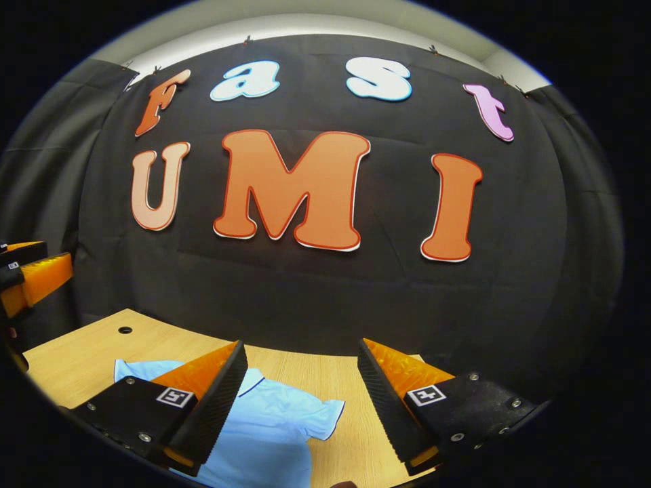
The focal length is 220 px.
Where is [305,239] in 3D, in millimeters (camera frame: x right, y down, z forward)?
(-45, -11, 486)

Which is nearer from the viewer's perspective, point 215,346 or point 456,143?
point 456,143

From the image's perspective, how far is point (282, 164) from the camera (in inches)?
18.33

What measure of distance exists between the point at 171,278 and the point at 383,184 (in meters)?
0.65

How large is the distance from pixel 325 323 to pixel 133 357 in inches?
21.37

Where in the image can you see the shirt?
(270, 434)

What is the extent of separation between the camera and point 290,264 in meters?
0.50

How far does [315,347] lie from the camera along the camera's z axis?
551 mm

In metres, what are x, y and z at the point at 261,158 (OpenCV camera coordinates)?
(-0.146, -0.232, 0.463)

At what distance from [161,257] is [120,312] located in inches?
14.60

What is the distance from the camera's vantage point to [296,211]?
0.48 m

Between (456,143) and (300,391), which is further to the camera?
(456,143)

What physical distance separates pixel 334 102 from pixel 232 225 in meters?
0.45

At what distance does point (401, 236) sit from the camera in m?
0.49

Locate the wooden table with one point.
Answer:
(87, 359)

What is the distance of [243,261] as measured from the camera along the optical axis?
0.50m

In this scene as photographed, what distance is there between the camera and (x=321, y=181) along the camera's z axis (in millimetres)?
471

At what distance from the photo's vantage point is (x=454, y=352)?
542mm
